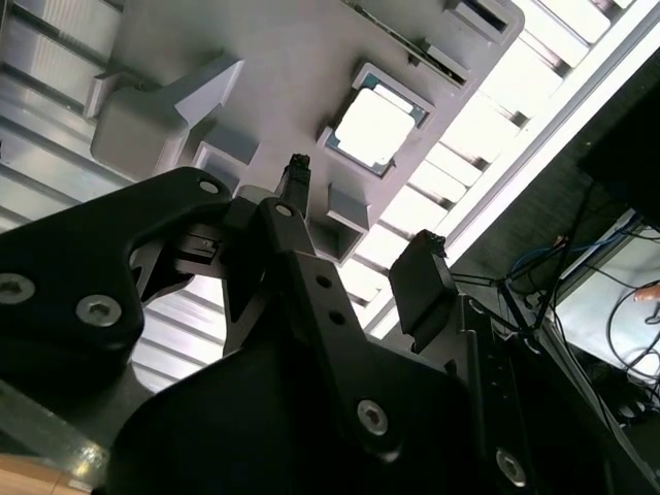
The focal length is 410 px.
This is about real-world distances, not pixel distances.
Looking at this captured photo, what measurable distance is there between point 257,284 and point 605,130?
1335 mm

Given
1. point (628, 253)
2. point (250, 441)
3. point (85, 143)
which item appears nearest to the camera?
point (250, 441)

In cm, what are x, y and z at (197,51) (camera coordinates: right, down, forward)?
(-8.4, -12.6, 26.3)

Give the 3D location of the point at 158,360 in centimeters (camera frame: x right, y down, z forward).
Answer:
(-17.9, 12.1, 42.8)

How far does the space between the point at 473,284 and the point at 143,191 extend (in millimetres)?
1324

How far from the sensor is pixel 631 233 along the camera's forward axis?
1.031 m

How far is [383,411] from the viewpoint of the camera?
0.065 meters

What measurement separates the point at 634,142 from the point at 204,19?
1197 mm

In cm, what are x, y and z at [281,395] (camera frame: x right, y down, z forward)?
(-0.8, 2.5, 6.8)

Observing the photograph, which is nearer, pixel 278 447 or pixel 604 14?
pixel 278 447

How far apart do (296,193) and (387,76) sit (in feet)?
0.538

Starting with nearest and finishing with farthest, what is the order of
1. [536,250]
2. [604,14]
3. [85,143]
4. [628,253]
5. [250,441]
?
[250,441] < [604,14] < [85,143] < [628,253] < [536,250]

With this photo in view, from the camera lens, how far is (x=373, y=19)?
0.245 meters

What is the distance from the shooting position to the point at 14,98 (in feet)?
0.941

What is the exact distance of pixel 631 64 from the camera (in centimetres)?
26.7

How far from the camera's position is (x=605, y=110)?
109.6cm

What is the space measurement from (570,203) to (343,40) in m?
1.239

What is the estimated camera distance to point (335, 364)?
69 millimetres

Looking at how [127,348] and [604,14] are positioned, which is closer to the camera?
[127,348]

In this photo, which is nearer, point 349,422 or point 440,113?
point 349,422

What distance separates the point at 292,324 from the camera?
3.12 inches

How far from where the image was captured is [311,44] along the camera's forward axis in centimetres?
25.9

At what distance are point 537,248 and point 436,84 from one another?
1248 millimetres
